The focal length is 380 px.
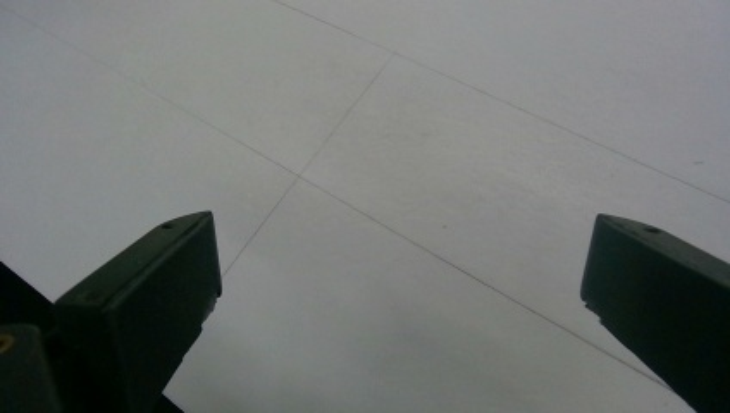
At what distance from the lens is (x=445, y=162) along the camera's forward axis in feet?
0.615

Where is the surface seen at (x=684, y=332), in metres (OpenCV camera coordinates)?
(0.059, 0.023, 0.068)

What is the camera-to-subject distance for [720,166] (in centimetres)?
18.1

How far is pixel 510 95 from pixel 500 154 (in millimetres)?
37

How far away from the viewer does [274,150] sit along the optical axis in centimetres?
19.4

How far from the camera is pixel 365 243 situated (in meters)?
0.173

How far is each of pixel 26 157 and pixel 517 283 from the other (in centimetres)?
25.6

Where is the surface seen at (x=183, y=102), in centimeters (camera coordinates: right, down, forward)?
(-10.1, -5.8, 20.8)

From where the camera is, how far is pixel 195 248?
8.0cm

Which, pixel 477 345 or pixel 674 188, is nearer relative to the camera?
pixel 477 345

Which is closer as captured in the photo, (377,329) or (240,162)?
(377,329)

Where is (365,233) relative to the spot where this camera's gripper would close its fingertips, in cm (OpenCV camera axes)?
(-0.8, 0.6, 6.3)

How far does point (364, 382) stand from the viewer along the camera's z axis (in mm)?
152

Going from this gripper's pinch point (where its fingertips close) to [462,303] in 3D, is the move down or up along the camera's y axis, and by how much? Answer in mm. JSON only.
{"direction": "down", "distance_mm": 36}

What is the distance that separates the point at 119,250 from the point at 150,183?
0.119ft

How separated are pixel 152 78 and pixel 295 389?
0.187m

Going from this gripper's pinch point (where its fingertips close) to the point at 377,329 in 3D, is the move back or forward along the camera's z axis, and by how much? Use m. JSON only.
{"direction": "forward", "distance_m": 0.047}

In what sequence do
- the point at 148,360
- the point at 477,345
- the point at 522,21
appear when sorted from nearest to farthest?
the point at 148,360, the point at 477,345, the point at 522,21

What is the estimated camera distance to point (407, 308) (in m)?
0.162

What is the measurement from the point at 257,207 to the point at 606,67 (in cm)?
20.3

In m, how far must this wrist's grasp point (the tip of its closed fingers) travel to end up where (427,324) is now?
0.067

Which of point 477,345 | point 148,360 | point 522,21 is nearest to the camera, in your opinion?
point 148,360

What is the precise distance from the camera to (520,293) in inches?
6.39

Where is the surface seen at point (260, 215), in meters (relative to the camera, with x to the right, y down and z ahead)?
(-0.050, 0.005, 0.181)

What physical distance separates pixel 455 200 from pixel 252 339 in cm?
11.1

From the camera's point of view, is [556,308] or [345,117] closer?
[556,308]

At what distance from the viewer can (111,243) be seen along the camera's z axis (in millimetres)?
178
